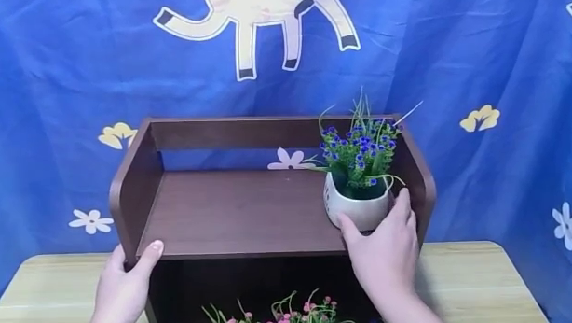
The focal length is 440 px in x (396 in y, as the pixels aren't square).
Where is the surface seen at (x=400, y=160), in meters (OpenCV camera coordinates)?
(0.168, -0.002, 0.646)

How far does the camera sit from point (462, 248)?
3.226 ft

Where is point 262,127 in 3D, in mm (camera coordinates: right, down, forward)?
(-38, -62, 711)

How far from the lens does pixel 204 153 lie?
2.434 ft

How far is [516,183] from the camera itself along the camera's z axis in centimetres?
84.8

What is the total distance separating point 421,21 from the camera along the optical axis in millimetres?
611

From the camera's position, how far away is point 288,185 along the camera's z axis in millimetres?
718

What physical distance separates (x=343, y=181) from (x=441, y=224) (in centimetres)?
42.0

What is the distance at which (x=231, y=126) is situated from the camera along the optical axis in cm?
69.4

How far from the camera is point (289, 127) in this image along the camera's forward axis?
28.37 inches

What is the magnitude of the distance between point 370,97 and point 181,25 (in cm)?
30.5

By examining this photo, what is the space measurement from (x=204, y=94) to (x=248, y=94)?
0.214 ft

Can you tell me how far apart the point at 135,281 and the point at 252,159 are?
1.003ft

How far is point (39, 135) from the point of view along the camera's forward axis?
701 millimetres

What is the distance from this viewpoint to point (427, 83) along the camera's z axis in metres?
0.70

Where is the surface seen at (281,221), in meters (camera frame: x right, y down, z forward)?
(-0.007, 0.096, 0.645)
